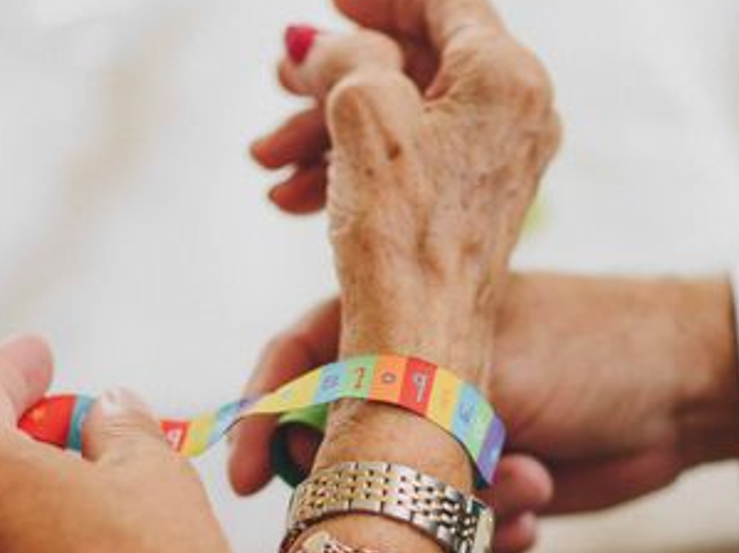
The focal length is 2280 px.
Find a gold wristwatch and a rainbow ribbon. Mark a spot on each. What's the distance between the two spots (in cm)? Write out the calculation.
Gold wristwatch: pixel (411, 509), depth ≈ 71.8 cm
Rainbow ribbon: pixel (310, 408), depth ≈ 75.0 cm
Difference in the image plane ≈ 4.7 cm
Depth difference = 75.0 - 71.8 = 3.2 cm
Distance = sqrt(difference in the image plane^2 + depth difference^2) = sqrt(4.7^2 + 3.2^2) = 5.7 cm
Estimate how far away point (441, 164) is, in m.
0.78
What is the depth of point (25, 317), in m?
0.82
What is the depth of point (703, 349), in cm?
82.7
